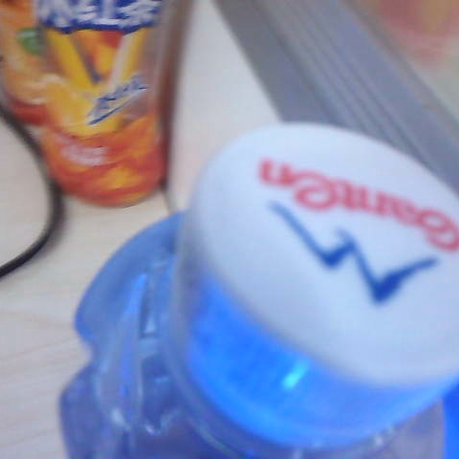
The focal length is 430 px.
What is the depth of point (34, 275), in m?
0.226
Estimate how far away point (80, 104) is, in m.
0.206
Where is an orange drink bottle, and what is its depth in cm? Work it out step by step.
Pixel: (101, 133)
Edges: (45, 102), (157, 102)
Apparent size = 157 − 45 = 112 px
Actual size ≈ 5.3 cm
Depth = focal length × actual size / apparent size = 430 × 5.3 / 112 = 20.3 cm
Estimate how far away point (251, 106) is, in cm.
16.1
